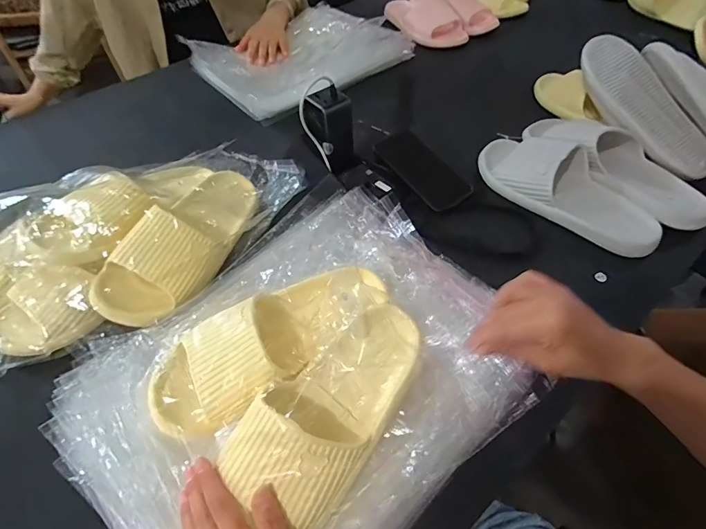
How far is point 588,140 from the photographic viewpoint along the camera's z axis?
576 mm

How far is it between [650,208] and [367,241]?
0.41m

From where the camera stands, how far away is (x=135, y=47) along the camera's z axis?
1.06 meters

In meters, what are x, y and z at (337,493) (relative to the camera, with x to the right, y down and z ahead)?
(-0.013, 0.194, 0.337)

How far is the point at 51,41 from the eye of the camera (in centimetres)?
109.3

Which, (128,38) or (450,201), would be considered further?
(128,38)

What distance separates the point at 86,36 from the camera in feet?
3.58

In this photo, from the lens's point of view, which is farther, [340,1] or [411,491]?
[340,1]

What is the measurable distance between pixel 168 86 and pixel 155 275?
602mm

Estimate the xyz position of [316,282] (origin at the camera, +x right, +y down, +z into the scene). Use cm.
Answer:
(-4.1, 2.0, 45.0)

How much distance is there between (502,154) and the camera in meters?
0.64

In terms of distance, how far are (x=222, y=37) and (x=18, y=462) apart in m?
1.11

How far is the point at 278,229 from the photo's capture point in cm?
51.9

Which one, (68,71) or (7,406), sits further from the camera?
(68,71)

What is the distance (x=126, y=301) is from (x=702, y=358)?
1.29m

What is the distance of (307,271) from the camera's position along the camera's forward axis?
48.4cm

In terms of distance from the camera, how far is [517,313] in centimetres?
33.5

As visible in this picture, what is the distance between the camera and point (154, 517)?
350 millimetres

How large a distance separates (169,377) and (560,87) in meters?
0.81

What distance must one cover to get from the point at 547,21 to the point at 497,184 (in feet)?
2.06

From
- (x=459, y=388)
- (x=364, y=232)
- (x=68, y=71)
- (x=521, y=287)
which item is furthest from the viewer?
(x=68, y=71)

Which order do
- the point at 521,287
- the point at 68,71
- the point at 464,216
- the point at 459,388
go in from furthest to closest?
the point at 68,71 > the point at 464,216 > the point at 459,388 > the point at 521,287

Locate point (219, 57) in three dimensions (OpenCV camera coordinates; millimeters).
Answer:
(-288, -445, 856)
